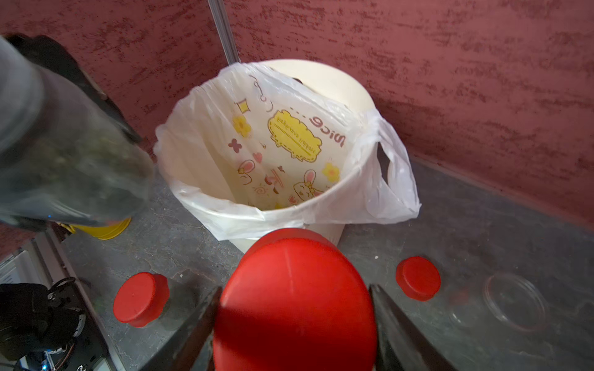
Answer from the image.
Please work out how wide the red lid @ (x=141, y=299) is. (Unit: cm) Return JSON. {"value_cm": 7.3}
